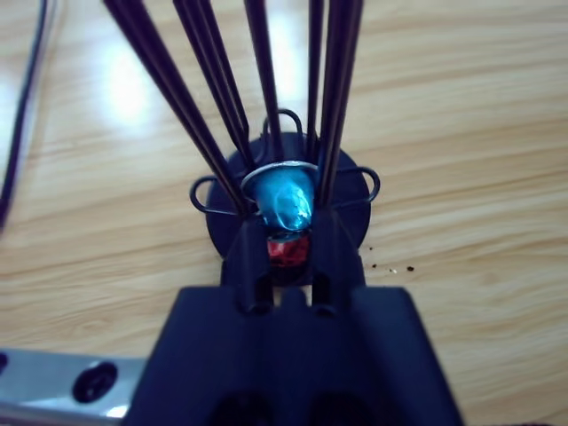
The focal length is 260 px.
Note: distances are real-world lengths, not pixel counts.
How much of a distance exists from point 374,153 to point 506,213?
0.100m

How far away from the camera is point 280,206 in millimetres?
111

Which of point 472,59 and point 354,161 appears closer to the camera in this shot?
point 354,161

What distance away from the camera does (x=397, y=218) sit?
0.595 ft

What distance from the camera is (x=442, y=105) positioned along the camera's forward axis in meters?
0.209

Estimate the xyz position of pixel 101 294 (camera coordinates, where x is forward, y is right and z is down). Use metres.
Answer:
(0.169, -0.122, 0.044)

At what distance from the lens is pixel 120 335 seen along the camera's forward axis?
161 millimetres

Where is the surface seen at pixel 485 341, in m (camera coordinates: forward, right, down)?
(0.157, 0.117, 0.070)

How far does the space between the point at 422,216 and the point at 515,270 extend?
0.218 ft

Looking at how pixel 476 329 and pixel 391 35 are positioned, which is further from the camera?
pixel 391 35

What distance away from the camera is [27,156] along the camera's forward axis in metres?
0.200

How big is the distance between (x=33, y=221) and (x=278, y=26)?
25.2 centimetres

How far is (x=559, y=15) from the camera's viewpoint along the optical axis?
24.2 centimetres

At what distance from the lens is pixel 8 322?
0.164 meters

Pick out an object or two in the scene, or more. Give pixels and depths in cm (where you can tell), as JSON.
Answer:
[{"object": "red capsule", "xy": [284, 251]}, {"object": "blue capsule", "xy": [284, 200], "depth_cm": 11.1}]

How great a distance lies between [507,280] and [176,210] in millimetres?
225

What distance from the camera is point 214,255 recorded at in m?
0.176

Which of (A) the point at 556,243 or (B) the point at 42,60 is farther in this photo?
(B) the point at 42,60
